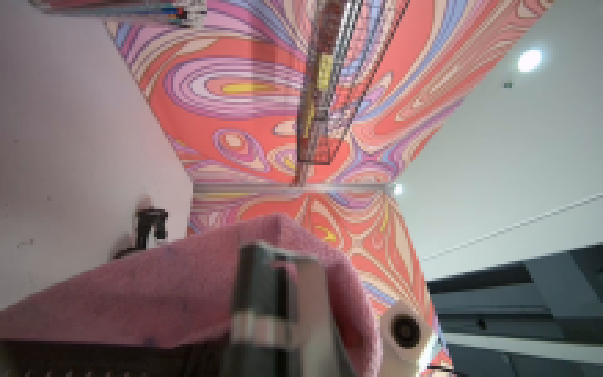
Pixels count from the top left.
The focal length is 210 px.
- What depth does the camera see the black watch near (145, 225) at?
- 0.445 m
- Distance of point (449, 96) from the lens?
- 0.673 m
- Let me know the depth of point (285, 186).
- 0.957 m
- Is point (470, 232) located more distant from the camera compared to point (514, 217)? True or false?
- True
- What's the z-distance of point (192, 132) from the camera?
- 0.654 m
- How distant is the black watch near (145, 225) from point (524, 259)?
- 2.187 m
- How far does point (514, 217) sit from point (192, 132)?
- 2.044 m
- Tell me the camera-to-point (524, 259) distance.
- 1.471 m
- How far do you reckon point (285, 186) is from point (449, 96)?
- 0.676 m
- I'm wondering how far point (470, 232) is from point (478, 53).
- 1.707 m
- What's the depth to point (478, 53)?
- 0.561 m
